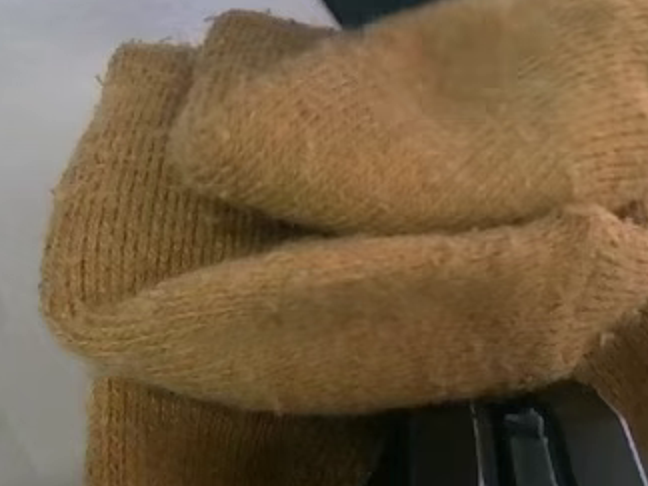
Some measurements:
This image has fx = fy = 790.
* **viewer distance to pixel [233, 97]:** 7.8 cm
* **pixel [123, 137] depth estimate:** 9.0 cm
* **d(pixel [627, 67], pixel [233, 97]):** 3.9 cm
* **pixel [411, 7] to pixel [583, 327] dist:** 3.7 cm
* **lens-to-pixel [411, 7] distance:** 8.4 cm
